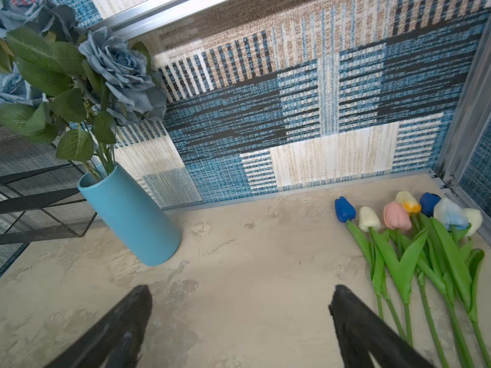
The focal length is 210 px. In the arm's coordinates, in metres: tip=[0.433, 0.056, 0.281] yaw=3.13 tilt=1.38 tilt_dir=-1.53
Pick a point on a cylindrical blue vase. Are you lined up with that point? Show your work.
Cylindrical blue vase: pixel (131, 216)
Where the gripper would land if lowered straight down: below the image
Gap right in the image ~ -0.236 m
Gap up in the image ~ 0.216 m
Image right, in the arm's axes = (cos(yaw), sin(yaw)) = (cos(3.13), sin(3.13)) = (-1.000, 0.012)
Image up, in the arm's axes = (-sin(yaw), cos(yaw)) = (-0.012, -1.000)
Move = gap right * image right + gap up * image up = -0.236 * (-1.000, 0.012) + 0.216 * (-0.012, -1.000) = (0.233, -0.219) m
Goal = tip + move = (0.433, 0.056) + (0.233, -0.219) = (0.666, -0.163) m
Length of the move = sqrt(0.233**2 + (-0.219)**2) = 0.320 m
Lined up (within 0.02 m)? 0.320 >= 0.02, so no
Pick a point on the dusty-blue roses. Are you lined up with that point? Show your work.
Dusty-blue roses: pixel (117, 64)
Where the gripper would land if lowered straight down: below the image
Gap right in the image ~ -0.129 m
Gap up in the image ~ 0.242 m
Image right, in the arm's axes = (cos(yaw), sin(yaw)) = (cos(3.13), sin(3.13)) = (-1.000, 0.012)
Image up, in the arm's axes = (-sin(yaw), cos(yaw)) = (-0.012, -1.000)
Move = gap right * image right + gap up * image up = -0.129 * (-1.000, 0.012) + 0.242 * (-0.012, -1.000) = (0.126, -0.244) m
Goal = tip + move = (0.433, 0.056) + (0.126, -0.244) = (0.559, -0.188) m
Length of the move = sqrt(0.126**2 + (-0.244)**2) = 0.275 m
Lined up (within 0.02 m)? 0.275 >= 0.02, so no
